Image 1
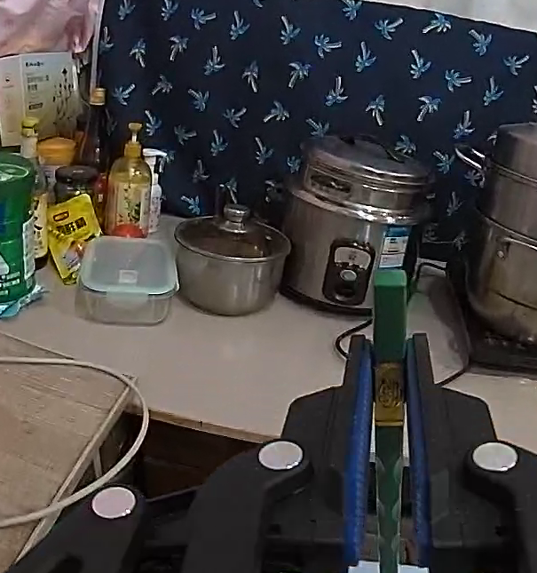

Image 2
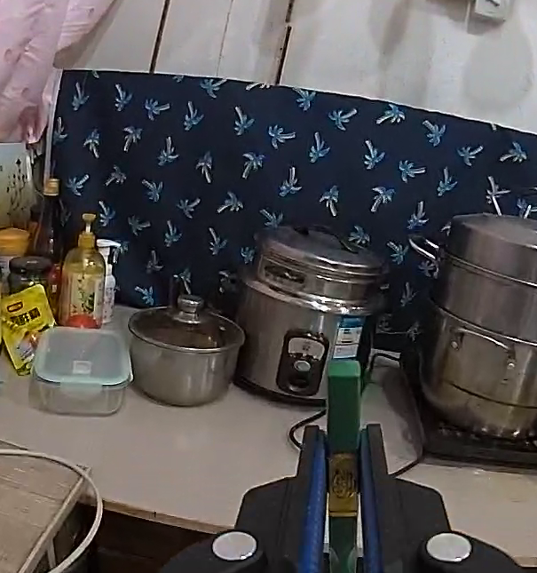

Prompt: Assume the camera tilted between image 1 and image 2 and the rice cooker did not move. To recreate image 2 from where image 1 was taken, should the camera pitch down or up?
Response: up

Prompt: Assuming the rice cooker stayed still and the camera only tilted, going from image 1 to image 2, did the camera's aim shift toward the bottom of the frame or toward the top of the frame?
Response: toward the top of the frame

